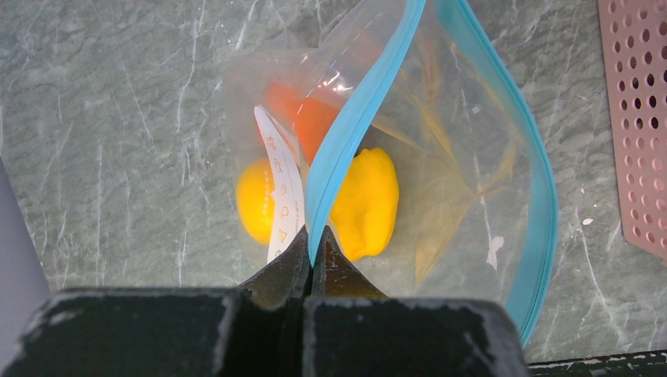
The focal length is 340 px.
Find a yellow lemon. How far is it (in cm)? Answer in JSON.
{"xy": [253, 186], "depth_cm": 28.5}
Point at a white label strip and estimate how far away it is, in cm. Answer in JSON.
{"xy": [288, 188], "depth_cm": 26.3}
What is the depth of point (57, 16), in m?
0.35
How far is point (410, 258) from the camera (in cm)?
33.3
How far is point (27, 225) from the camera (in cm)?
39.6
